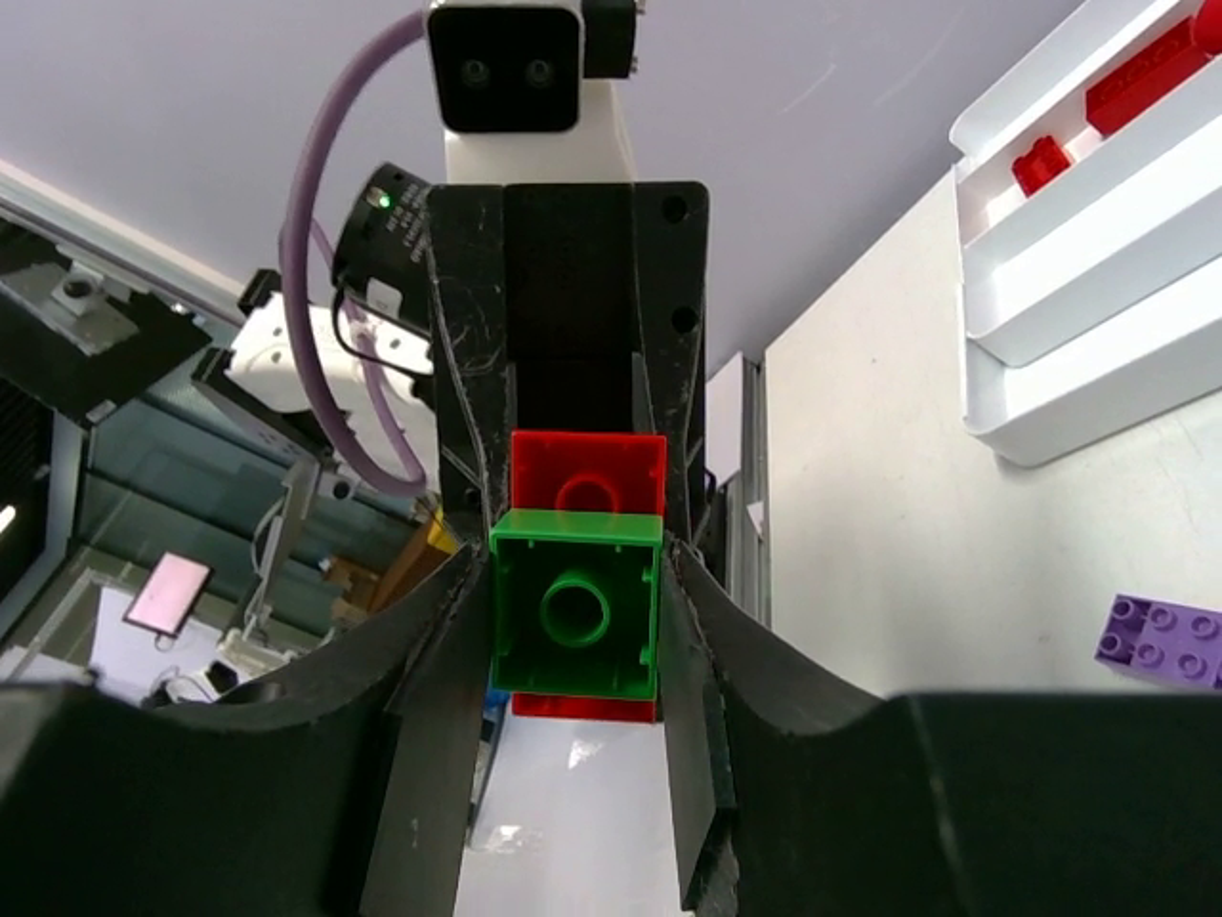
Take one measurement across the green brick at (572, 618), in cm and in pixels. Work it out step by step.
Physical span: about 3.3 cm
Endpoints: (570, 694), (577, 513)
Span in pixels = sqrt((577 - 570)^2 + (694 - 513)^2) = 181 px
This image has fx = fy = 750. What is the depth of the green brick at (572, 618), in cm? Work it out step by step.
Depth = focal length * physical span / span in pixels = 750 * 3.3 / 181 = 13.7 cm
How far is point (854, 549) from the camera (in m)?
0.532
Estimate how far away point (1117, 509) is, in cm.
36.9
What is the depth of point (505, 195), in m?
0.215
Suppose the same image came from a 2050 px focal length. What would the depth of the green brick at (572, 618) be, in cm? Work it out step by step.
Depth = focal length * physical span / span in pixels = 2050 * 3.3 / 181 = 37.4 cm
